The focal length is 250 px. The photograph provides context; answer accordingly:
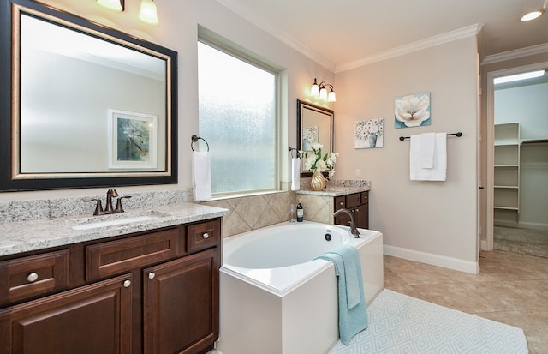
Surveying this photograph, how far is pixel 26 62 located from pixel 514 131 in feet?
22.1

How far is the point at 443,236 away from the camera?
117 inches

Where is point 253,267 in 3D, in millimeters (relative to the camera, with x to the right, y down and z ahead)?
(-181, 817, 2283)

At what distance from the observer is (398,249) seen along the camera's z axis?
10.8 feet

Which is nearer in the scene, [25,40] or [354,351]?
[25,40]

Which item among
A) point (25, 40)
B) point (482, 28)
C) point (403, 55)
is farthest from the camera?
point (403, 55)

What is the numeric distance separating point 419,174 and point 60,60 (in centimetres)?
340

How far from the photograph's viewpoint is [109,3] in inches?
57.3

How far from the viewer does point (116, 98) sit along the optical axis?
5.27 feet

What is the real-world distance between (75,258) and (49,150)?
2.30ft

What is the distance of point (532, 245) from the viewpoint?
368 centimetres

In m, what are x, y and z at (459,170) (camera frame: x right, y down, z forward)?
(2.09, -0.08, 2.86)

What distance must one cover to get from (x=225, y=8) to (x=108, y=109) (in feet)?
4.58

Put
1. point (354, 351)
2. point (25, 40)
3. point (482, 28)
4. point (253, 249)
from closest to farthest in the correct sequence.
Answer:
point (25, 40) → point (354, 351) → point (253, 249) → point (482, 28)

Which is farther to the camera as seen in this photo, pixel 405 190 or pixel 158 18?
pixel 405 190

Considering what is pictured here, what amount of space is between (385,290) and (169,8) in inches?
118

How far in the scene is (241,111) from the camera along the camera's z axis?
2.61 meters

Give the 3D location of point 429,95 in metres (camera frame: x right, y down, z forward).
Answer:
(1.86, -0.97, 3.03)

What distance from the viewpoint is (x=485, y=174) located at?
138 inches

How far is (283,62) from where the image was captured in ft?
9.46

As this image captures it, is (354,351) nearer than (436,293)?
Yes

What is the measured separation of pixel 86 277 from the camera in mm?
1078

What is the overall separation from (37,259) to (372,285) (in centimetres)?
223
